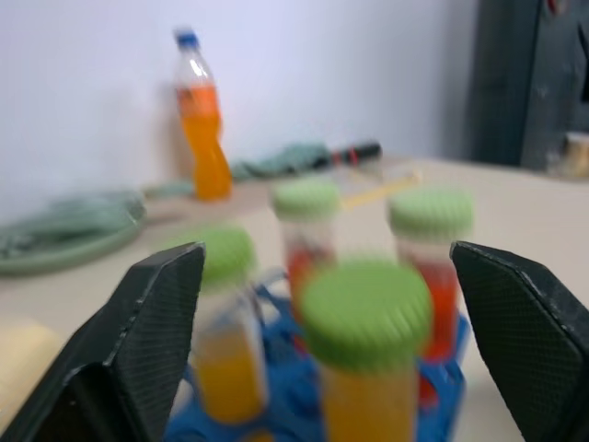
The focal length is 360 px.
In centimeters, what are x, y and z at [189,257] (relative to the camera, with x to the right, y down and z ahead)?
(-2.6, 0.9, 9.0)

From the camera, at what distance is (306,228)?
7.16 inches

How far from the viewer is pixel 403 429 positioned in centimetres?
10.4

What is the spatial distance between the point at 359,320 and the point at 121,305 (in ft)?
0.166

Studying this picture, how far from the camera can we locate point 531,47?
0.856m

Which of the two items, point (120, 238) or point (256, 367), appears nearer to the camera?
point (256, 367)

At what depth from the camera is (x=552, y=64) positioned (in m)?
0.881

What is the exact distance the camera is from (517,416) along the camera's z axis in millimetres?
72

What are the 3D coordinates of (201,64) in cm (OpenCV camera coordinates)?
(-14.2, -23.8, 55.0)

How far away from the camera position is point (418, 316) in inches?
3.37

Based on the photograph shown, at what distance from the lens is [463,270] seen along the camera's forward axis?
95mm

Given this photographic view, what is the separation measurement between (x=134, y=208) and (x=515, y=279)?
1.561 feet

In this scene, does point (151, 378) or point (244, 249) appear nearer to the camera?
point (151, 378)

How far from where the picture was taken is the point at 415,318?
0.085m

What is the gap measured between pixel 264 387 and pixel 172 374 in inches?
3.59

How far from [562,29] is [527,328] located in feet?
3.548

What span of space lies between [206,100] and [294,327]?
1.472ft

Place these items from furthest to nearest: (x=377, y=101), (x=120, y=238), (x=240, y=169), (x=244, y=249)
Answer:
(x=377, y=101)
(x=240, y=169)
(x=120, y=238)
(x=244, y=249)

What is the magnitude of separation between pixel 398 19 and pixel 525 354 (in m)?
0.962

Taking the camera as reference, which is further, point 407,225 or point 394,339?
point 407,225

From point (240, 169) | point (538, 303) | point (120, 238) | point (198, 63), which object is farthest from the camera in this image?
point (240, 169)

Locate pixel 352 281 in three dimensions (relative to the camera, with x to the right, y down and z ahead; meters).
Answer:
(0.016, 0.016, 0.099)

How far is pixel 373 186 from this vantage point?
1.957 ft
